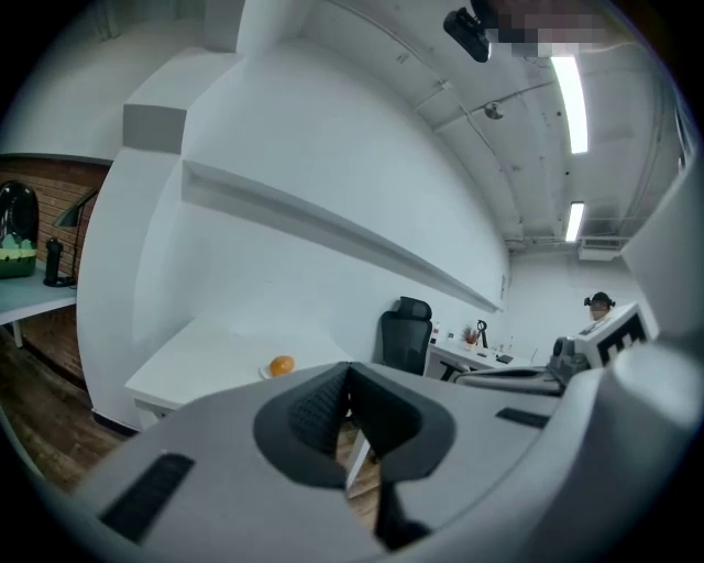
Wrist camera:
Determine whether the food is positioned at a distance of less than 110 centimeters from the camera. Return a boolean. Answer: True
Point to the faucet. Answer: No faucet in this image
